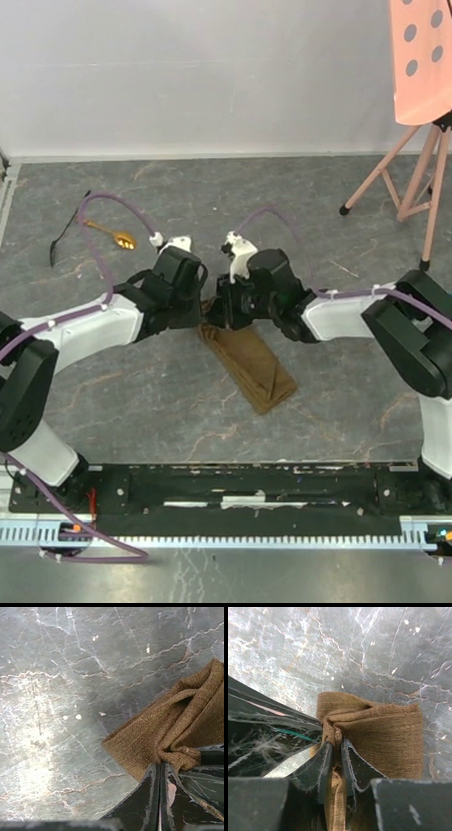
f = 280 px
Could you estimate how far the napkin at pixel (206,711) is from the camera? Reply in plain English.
From the lens, the napkin at pixel (206,711) is about 14.6 cm away.
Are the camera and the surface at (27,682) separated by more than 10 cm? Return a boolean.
True
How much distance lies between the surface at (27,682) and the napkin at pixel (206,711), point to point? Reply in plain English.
Going straight from the surface at (27,682) to the napkin at pixel (206,711) covers 9.8 cm.
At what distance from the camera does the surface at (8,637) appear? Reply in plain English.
The range from the camera to the surface at (8,637) is 16.0 cm.
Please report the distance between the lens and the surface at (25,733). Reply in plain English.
The z-distance from the camera to the surface at (25,733) is 17.0 cm.
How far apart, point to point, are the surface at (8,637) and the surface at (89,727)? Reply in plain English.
Straight-line distance, the surface at (8,637) to the surface at (89,727): 6.2 cm.
